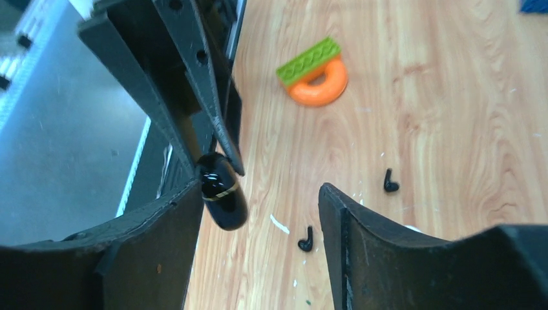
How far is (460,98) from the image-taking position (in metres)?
0.363

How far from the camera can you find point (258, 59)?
18.38 inches

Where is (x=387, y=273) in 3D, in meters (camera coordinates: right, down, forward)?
(0.025, 0.026, 0.060)

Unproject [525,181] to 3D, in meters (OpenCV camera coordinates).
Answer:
(0.288, 0.032, 0.310)

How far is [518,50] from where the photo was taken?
1.209 ft

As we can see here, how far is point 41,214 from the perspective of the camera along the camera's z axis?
44.8 cm

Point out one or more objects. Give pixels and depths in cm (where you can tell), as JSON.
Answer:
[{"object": "green block", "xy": [304, 61], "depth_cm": 40.3}, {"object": "orange ring", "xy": [320, 88]}]

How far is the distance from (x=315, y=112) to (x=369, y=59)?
0.390ft

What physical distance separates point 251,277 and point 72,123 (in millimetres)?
437

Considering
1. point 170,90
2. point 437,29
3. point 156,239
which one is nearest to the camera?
point 156,239

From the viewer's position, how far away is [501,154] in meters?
0.326

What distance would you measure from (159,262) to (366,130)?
1.103 feet

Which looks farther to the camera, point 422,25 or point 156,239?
point 422,25

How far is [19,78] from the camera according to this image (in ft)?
1.969

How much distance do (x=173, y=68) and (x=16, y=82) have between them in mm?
633

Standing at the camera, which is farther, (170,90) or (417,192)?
(417,192)

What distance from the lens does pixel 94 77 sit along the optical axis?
543 millimetres

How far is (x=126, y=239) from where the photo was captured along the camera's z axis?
0.239 feet
